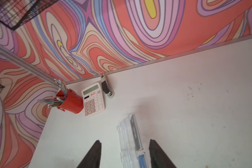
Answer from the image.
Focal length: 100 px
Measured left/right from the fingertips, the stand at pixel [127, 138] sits 2 cm to the right.
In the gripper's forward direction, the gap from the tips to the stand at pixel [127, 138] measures 20 cm.
